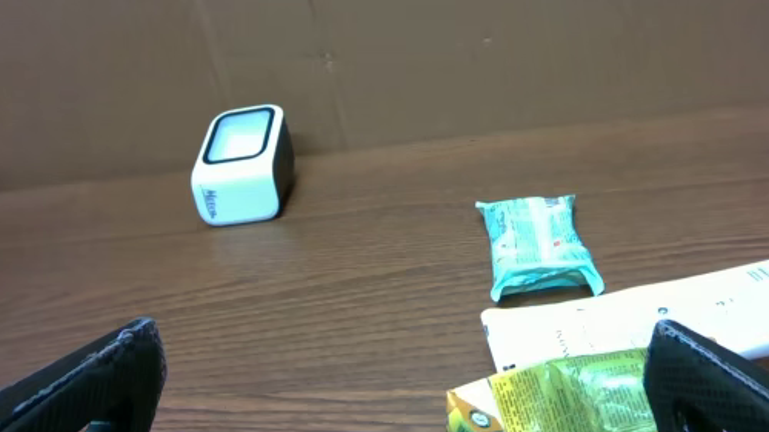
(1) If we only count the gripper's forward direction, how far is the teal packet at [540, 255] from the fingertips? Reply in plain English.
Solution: Counting only the direction the gripper points, the teal packet at [540, 255] is ahead of the jaw tips by 22.8 cm.
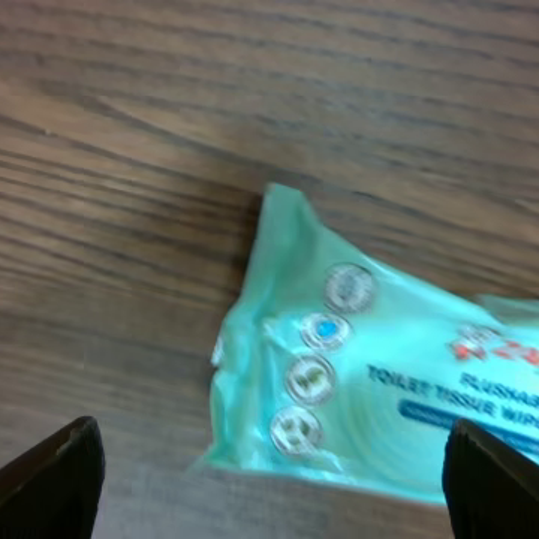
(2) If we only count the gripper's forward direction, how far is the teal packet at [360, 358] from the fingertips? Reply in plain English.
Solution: Counting only the direction the gripper points, the teal packet at [360, 358] is ahead of the jaw tips by 4.7 cm.
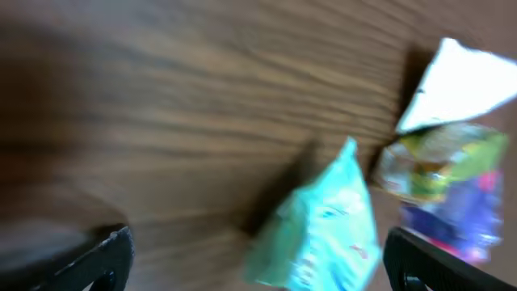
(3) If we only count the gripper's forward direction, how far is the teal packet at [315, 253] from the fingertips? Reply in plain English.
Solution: Counting only the direction the gripper points, the teal packet at [315, 253] is ahead of the jaw tips by 1.2 cm.
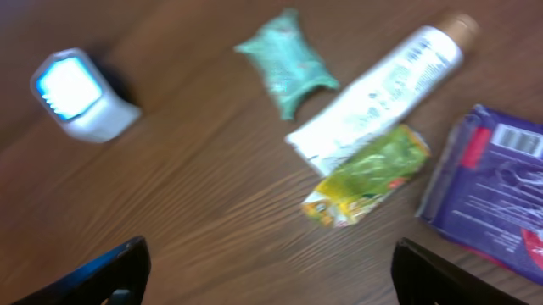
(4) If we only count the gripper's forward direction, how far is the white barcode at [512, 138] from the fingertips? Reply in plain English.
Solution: Counting only the direction the gripper points, the white barcode at [512, 138] is ahead of the jaw tips by 13.9 cm.
